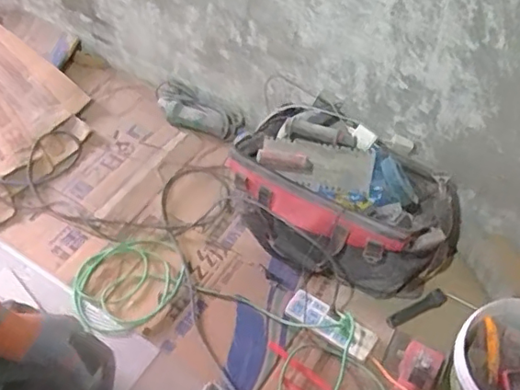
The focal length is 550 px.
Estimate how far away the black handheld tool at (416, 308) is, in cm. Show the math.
Edges: (387, 323), (445, 294)
Actual size across the line of sight ~ 16.2 cm
Size in the image = sqrt((445 - 387)**2 + (323 - 294)**2) = 65 px
Distance = focal length * actual size / size in the image = 550 * 16.2 / 65 = 137.1 cm
